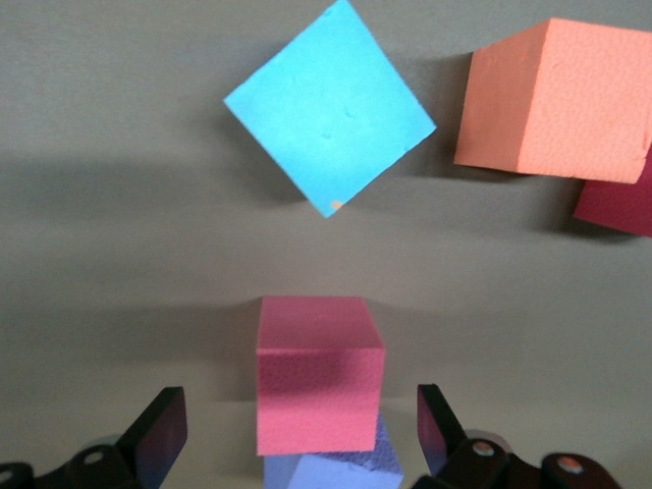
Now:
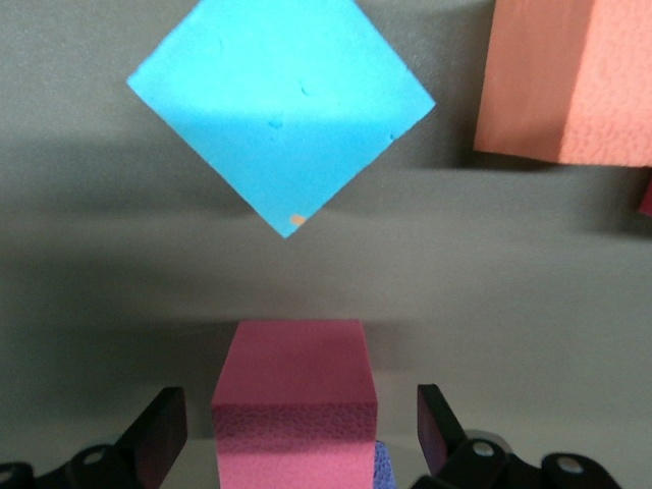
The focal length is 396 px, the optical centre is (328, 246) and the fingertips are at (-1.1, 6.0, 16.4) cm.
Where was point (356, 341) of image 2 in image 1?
[363, 312]
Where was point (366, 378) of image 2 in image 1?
[377, 334]
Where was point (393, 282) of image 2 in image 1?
[390, 267]
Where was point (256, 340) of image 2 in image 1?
[280, 311]
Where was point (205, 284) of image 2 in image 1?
[236, 266]
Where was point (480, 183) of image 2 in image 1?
[458, 190]
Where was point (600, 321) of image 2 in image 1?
[547, 303]
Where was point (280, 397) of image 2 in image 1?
[309, 346]
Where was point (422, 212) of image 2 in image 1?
[414, 210]
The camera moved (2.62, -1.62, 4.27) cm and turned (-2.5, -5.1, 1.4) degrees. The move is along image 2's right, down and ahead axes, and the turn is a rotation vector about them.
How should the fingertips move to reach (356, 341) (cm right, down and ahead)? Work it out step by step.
In image 1: (363, 312)
Lens distortion: small
Without the rotation = (363, 312) rotated by (2.5, 5.1, -1.4) degrees = (400, 294)
Parallax in y = 294 - 341 = -47 px
Pixels from centre = 294 - 246 = 48 px
Depth = (focal length * move down - pixels from centre * move ahead) / parallax = (396 * (-1.62) - 48 * 4.27) / (-47) = (-641.52 - 204.96) / (-47) = -846.48 / (-47) = 18.0 cm
Right of the camera = (x - centre x) * depth / focal length = (356 - 328) * 18.0 / 396 = 1.3 cm
Down from the camera = (y - centre y) * depth / focal length = (341 - 246) * 18.0 / 396 = 4.3 cm
Offset = (right, down, depth) - fingertips = (1.3, 4.3, 18.0) - (-1.1, 6.0, 16.4) = (2.4, -1.7, 1.6) cm
Is that point where the fingertips would close? no
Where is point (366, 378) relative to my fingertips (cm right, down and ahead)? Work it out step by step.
In image 1: (377, 334)
Lens distortion: small
Without the rotation = (377, 334) rotated by (2.5, 5.1, -1.4) degrees = (415, 316)
Parallax in y = 316 - 378 = -62 px
Pixels from centre = 316 - 246 = 70 px
Depth = (focal length * move down - pixels from centre * move ahead) / parallax = (396 * (-1.62) - 70 * 4.27) / (-62) = (-641.52 - 298.9) / (-62) = -940.42 / (-62) = 15.2 cm
Right of the camera = (x - centre x) * depth / focal length = (366 - 328) * 15.2 / 396 = 1.5 cm
Down from the camera = (y - centre y) * depth / focal length = (378 - 246) * 15.2 / 396 = 5.1 cm
Offset = (right, down, depth) - fingertips = (1.5, 5.1, 15.2) - (-1.1, 6.0, 16.4) = (2.6, -0.9, -1.2) cm
Is that point where the fingertips would close? maybe
